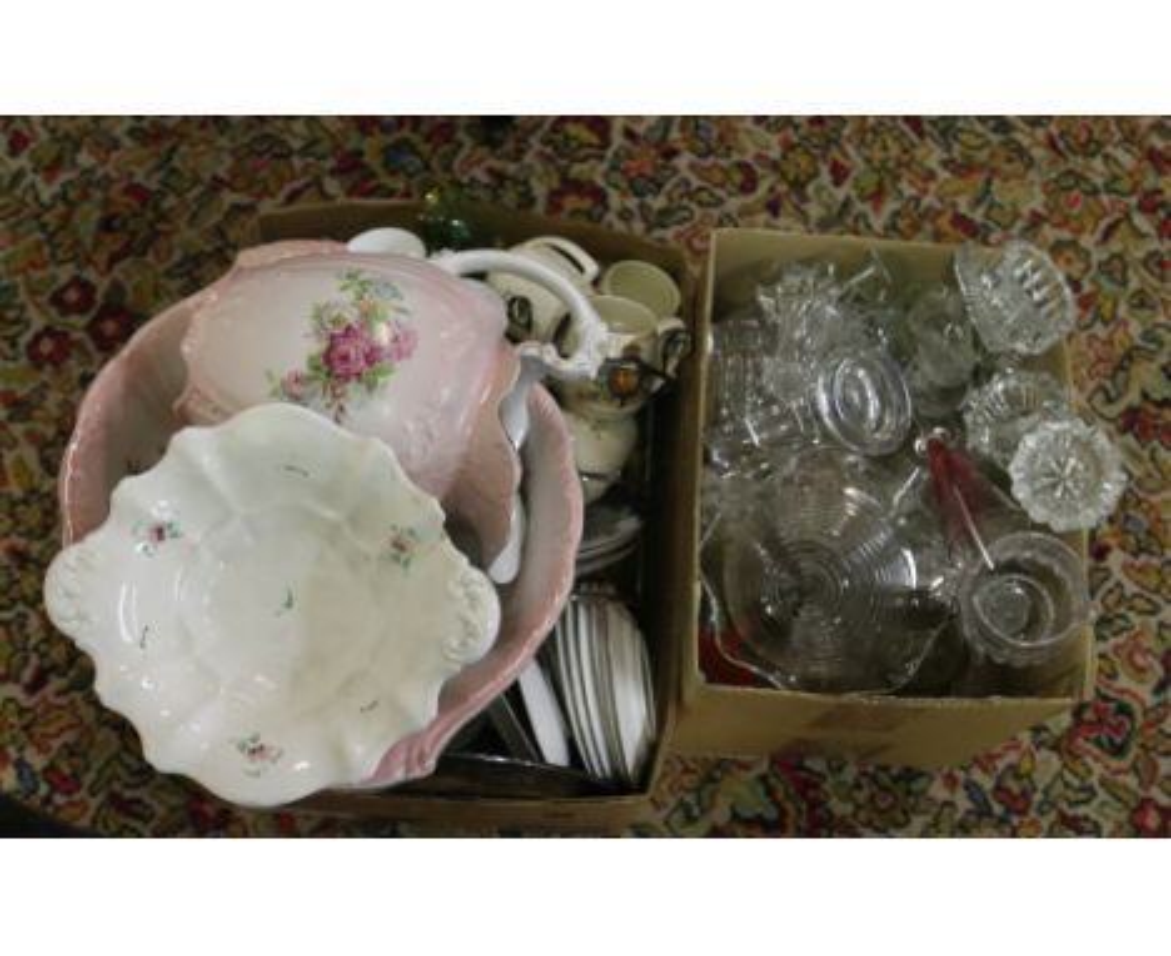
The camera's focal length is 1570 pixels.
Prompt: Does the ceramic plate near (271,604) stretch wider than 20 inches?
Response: No.

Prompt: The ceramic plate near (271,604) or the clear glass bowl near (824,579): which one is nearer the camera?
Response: ceramic plate

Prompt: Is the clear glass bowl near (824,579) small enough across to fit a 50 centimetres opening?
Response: Yes.

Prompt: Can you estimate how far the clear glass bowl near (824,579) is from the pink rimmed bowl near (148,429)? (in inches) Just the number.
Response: 21.8

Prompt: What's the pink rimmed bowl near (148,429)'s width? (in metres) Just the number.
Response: 0.382

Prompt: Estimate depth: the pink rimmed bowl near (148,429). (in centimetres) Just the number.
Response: 113.5

